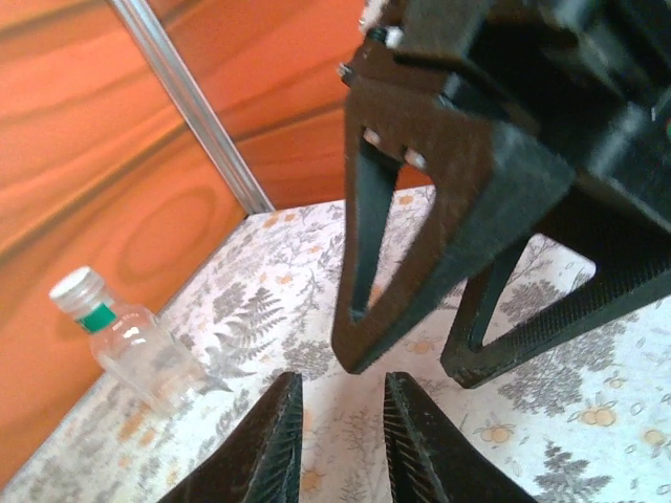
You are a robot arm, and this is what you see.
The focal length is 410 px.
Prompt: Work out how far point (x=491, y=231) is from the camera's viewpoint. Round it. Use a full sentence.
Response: The camera sees point (x=491, y=231) at a depth of 0.08 meters.

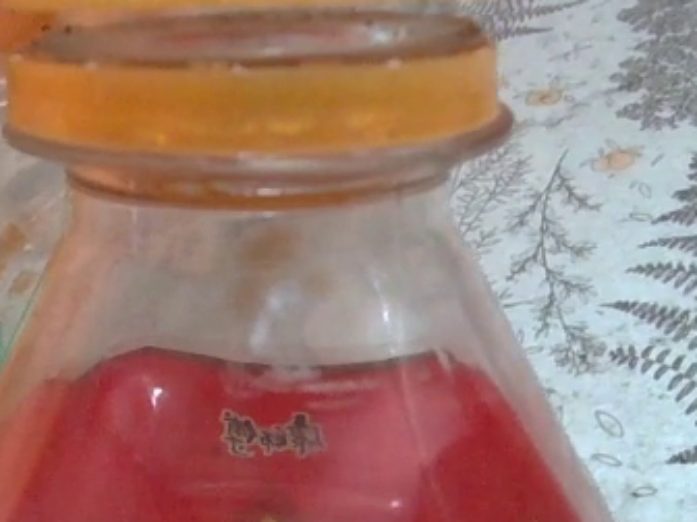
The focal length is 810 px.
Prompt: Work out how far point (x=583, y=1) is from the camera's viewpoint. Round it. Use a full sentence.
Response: The camera sees point (x=583, y=1) at a depth of 0.44 meters.

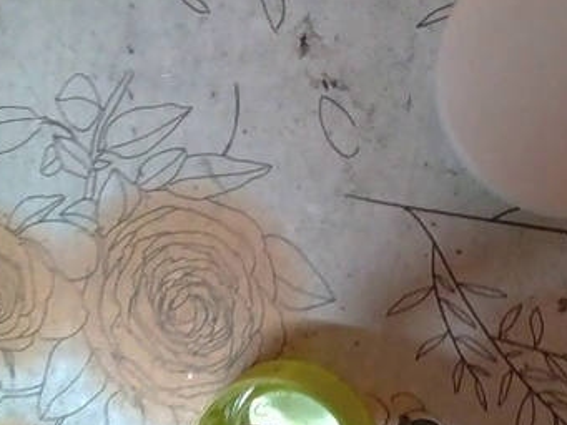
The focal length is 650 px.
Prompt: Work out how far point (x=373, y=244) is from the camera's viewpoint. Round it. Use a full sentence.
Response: The camera sees point (x=373, y=244) at a depth of 0.11 meters.

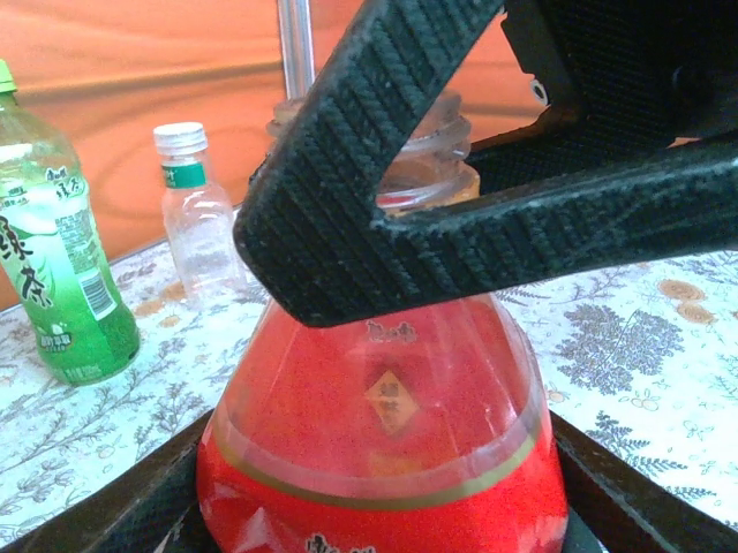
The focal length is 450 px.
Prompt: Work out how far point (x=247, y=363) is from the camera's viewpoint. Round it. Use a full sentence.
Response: The camera sees point (x=247, y=363) at a depth of 0.08 meters.

